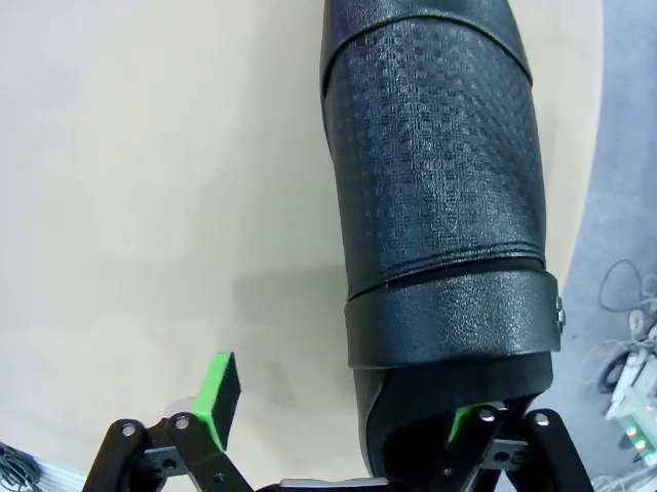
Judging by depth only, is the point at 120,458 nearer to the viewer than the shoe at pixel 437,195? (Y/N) Y
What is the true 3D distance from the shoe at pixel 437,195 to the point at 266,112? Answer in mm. 90 mm
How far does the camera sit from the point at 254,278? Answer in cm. 18.5 cm
